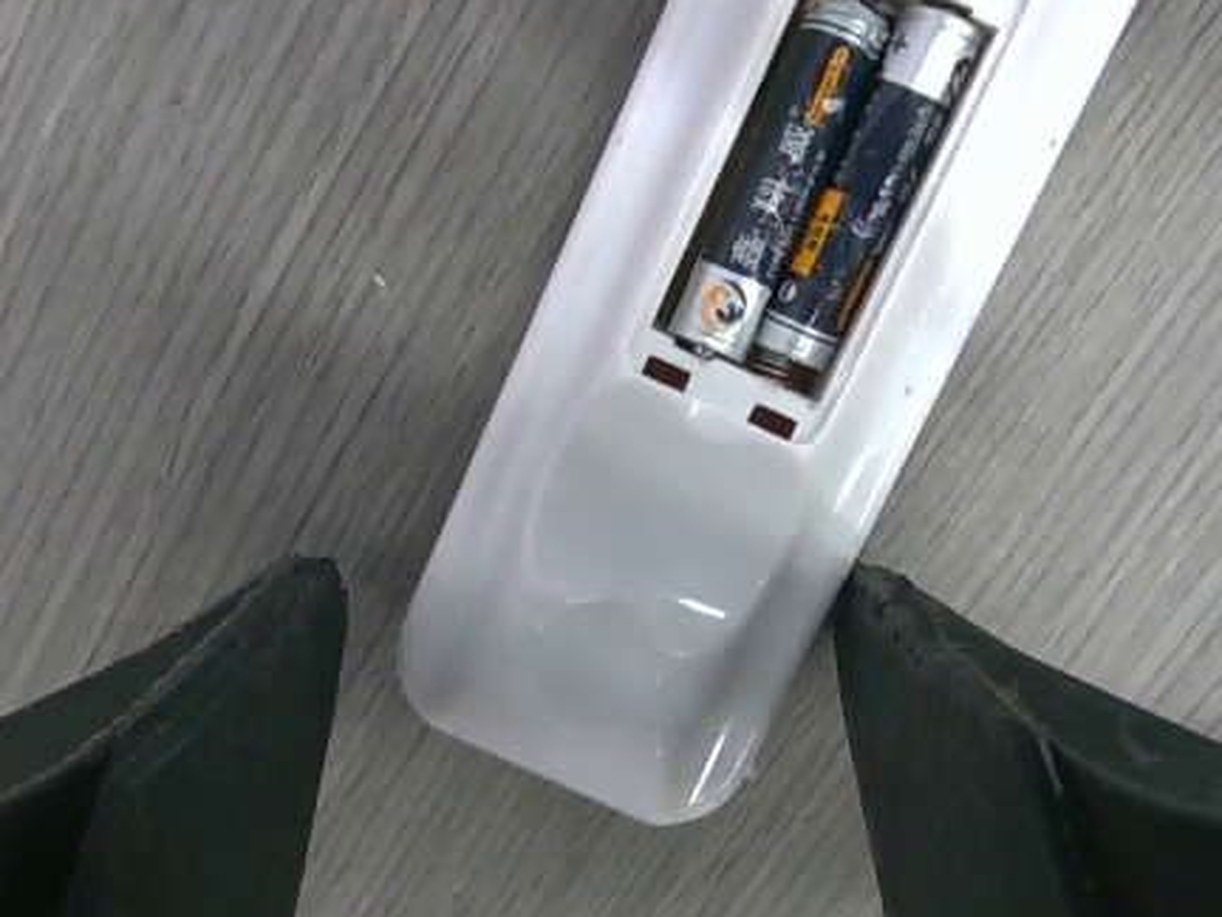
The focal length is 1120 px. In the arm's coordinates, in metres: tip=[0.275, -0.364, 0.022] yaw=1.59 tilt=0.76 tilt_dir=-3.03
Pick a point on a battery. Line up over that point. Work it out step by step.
Battery: at (821, 83)
Going straight down, the gripper lands at: (588, 586)
Gap right in the picture: about 0.028 m
Gap up in the picture: about 0.062 m
Picture right, in the arm's axes = (cos(yaw), sin(yaw)) = (cos(1.59), sin(1.59)) = (-0.019, 1.000)
Picture up, in the arm's axes = (-sin(yaw), cos(yaw)) = (-1.000, -0.019)
Move = gap right * picture right + gap up * picture up = 0.028 * (-0.019, 1.000) + 0.062 * (-1.000, -0.019) = (-0.063, 0.027) m
Goal = tip + move = (0.275, -0.364) + (-0.063, 0.027) = (0.212, -0.337) m
Length of the move = sqrt((-0.063)^2 + 0.027^2) = 0.069 m
Lined up already (within 0.02 m)? 0.069 >= 0.02, so no
